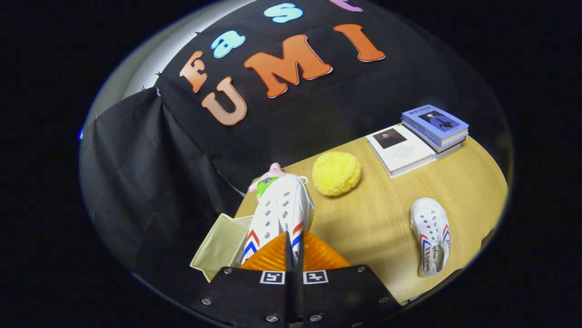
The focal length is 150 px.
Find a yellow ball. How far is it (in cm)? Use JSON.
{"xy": [336, 172], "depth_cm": 40.9}
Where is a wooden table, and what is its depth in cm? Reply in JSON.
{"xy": [377, 218], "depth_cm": 31.7}
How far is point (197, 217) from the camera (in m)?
0.827
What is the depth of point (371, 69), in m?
0.459
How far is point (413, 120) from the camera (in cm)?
37.3
